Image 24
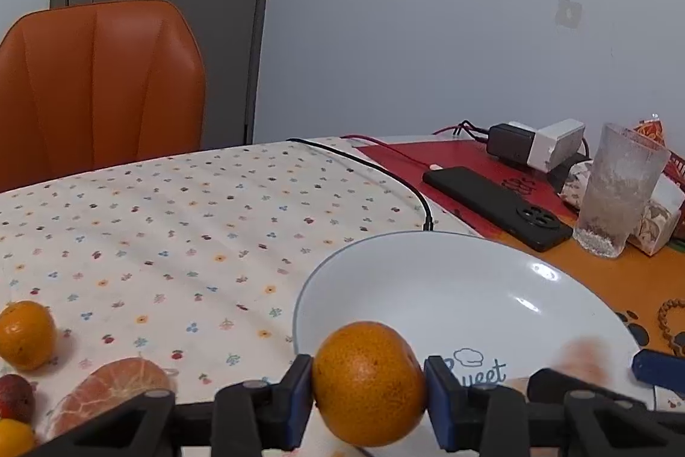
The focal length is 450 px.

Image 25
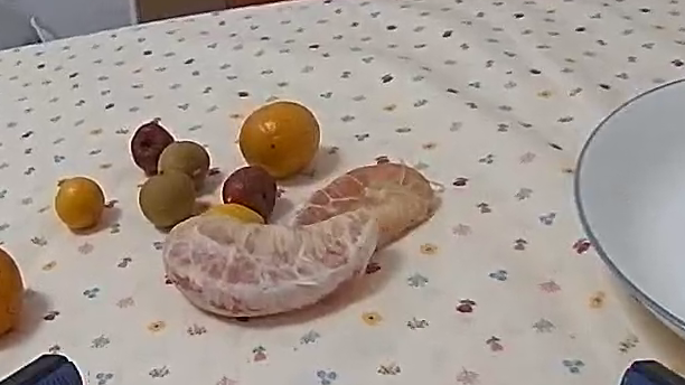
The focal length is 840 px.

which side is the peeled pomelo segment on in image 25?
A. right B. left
B
